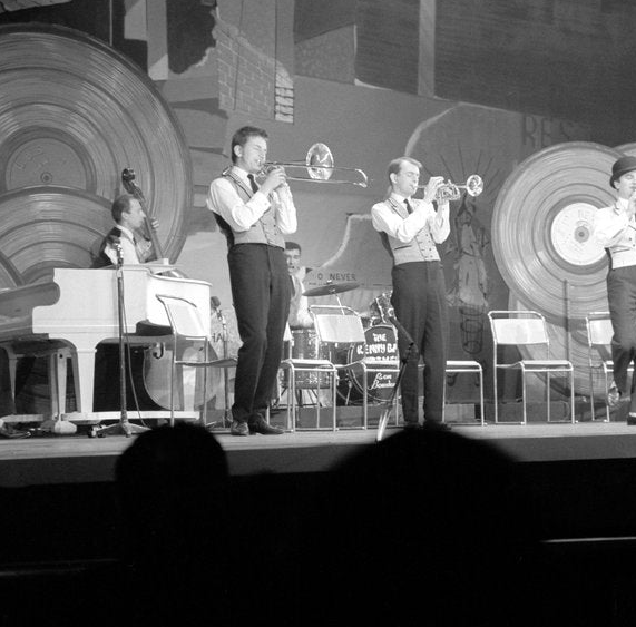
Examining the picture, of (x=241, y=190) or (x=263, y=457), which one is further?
(x=241, y=190)

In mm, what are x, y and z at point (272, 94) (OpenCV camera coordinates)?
(-230, -1112, 5791)

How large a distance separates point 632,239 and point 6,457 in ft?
10.8

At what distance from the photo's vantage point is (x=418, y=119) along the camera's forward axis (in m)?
6.12

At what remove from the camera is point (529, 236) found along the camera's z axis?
6206mm

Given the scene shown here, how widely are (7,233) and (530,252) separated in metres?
2.74

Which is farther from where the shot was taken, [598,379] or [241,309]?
[598,379]

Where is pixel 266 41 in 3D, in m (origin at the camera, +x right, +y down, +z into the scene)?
(-0.26, -1.37, 5.78)

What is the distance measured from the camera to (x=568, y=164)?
20.9 feet

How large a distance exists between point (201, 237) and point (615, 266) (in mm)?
2100

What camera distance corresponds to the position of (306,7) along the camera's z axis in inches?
228

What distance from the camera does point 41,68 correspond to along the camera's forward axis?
18.3 feet

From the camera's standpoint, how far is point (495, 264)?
20.3 ft

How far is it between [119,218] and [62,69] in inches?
30.2

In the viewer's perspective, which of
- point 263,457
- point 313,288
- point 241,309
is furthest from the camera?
point 313,288

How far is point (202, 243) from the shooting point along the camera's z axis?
5816 millimetres

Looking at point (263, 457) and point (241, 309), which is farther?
point (241, 309)

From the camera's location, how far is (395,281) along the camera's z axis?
5.28m

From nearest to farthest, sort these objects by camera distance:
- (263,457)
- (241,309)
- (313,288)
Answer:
(263,457) → (241,309) → (313,288)

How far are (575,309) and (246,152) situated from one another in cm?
220

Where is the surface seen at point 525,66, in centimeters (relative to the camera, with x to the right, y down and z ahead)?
(114, -136, 620)

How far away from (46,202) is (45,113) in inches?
17.0

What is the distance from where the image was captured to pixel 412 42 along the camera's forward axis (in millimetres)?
6038
